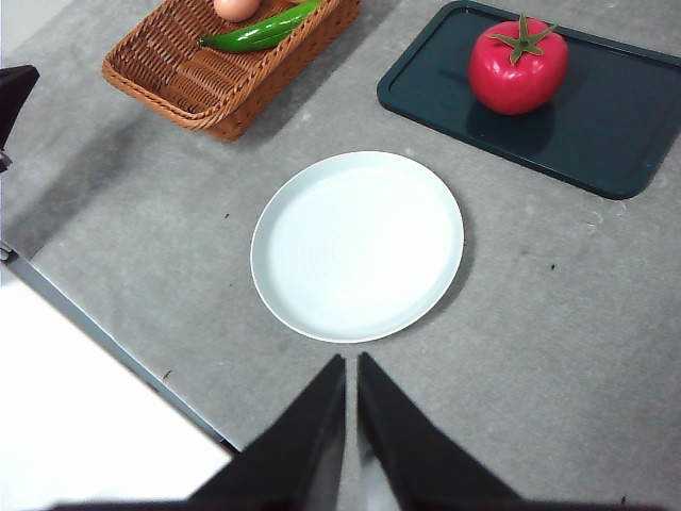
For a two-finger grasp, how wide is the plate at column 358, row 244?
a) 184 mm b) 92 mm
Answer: a) 184 mm
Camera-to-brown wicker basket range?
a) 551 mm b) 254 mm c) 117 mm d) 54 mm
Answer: a) 551 mm
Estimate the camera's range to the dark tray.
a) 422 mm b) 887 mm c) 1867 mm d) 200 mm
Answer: a) 422 mm
